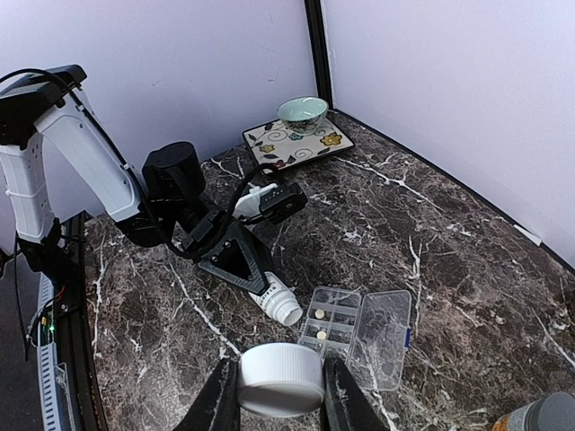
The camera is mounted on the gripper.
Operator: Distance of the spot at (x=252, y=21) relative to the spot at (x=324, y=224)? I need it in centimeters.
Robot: 50.9 cm
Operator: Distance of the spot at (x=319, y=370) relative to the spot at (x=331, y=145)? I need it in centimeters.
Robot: 61.1 cm
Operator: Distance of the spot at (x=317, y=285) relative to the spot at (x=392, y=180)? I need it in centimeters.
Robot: 26.5 cm
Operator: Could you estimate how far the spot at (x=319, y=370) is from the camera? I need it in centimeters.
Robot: 8.4 cm
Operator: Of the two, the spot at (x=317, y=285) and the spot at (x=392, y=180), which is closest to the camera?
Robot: the spot at (x=317, y=285)
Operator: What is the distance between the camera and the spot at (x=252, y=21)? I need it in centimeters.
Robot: 63.1 cm
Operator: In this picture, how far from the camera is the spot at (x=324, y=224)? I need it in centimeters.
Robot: 51.2 cm
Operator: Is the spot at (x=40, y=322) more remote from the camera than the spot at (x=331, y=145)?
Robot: no
